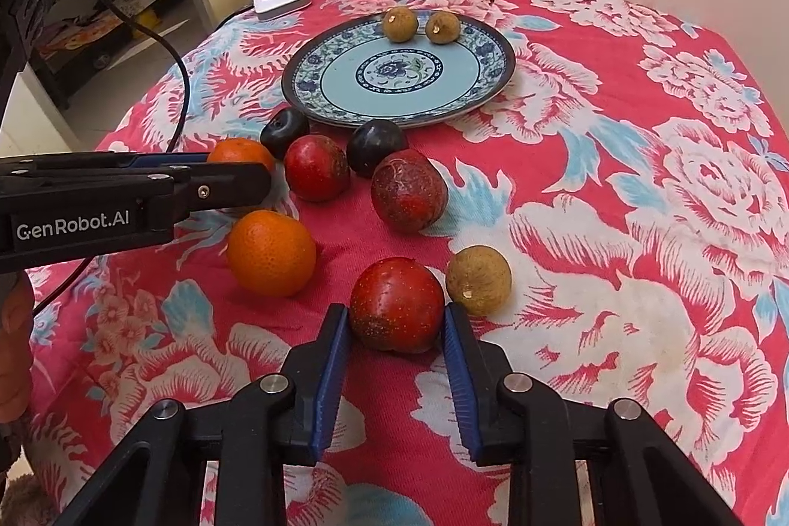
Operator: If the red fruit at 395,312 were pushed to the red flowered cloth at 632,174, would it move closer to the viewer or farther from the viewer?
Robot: Farther
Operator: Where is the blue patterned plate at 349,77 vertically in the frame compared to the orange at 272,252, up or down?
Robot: Up
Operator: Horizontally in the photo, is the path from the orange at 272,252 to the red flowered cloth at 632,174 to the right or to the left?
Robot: Right
